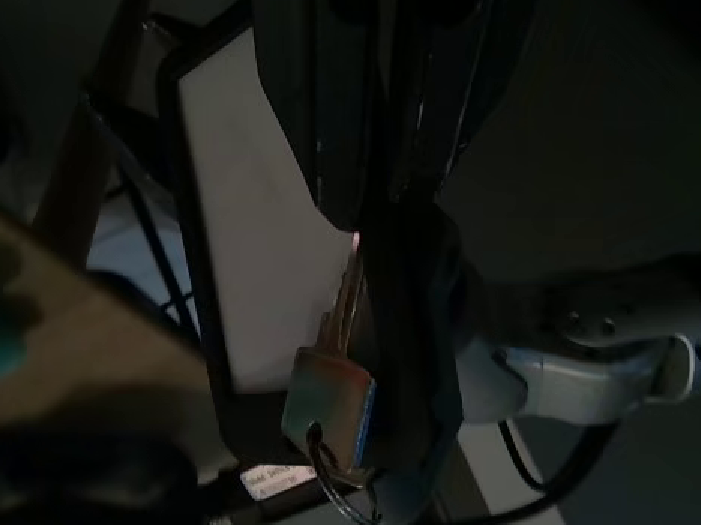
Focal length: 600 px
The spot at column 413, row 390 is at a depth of four inches.
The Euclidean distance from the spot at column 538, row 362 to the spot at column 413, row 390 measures six inches.
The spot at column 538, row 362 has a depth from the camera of nine inches.
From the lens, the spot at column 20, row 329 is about eleven inches away.
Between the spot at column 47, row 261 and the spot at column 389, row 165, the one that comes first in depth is the spot at column 389, row 165.
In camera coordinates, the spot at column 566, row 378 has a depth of nine inches.
